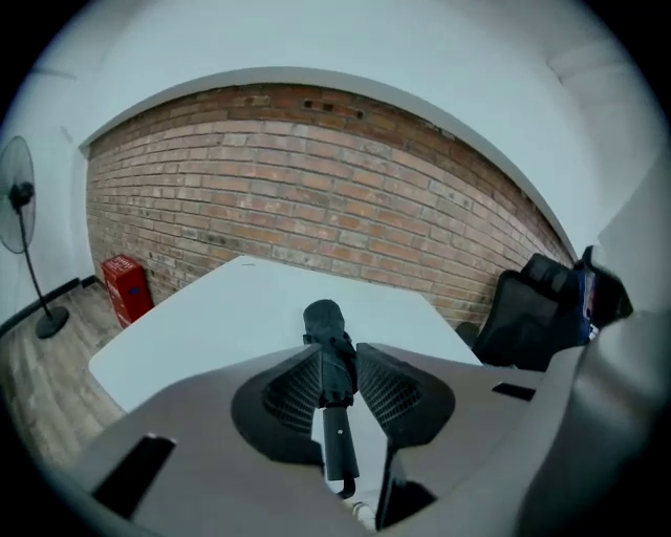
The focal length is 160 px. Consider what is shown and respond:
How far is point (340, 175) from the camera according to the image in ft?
1.678

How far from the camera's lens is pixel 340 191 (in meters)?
0.529

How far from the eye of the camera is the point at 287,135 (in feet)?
1.490

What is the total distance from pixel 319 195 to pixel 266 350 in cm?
49.7

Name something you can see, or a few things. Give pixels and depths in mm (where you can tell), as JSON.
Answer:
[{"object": "handle", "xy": [338, 446]}, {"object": "table", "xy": [211, 326], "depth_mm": 249}, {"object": "umbrella", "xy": [326, 335]}]

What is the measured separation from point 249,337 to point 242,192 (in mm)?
519

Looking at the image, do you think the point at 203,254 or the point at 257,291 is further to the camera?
the point at 203,254

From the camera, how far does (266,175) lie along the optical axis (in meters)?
0.498

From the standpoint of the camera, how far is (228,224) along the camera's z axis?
1.792 feet

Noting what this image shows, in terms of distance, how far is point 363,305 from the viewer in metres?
0.468

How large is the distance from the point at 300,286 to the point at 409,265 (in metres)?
0.446

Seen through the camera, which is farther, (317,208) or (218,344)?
(317,208)

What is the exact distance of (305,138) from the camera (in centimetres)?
46.2

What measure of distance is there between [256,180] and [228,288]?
39.8 cm

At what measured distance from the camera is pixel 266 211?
54.0 centimetres

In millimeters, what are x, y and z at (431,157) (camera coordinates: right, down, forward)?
(365, -425, 486)

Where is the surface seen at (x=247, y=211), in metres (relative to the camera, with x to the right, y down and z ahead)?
(-0.336, -0.213, 0.535)

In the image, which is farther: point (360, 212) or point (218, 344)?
point (360, 212)
